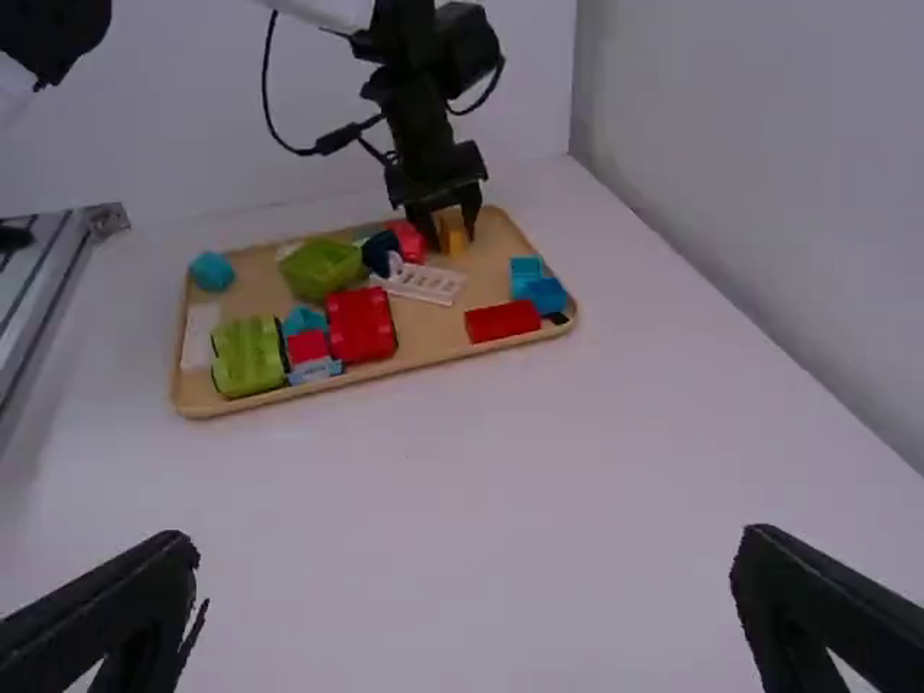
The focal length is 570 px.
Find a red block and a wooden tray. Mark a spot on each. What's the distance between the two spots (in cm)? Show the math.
Red block: pixel (511, 318), depth ≈ 52.2 cm
Wooden tray: pixel (430, 331), depth ≈ 54.1 cm
Offset across the image ≈ 7.6 cm
Depth offset = 54.1 - 52.2 = 1.9 cm
Distance = √(offset across the image² + depth offset²) = √(7.6² + 1.9²) = 7.8 cm
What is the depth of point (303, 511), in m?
0.400
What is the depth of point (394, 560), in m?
0.369
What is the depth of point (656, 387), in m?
0.476
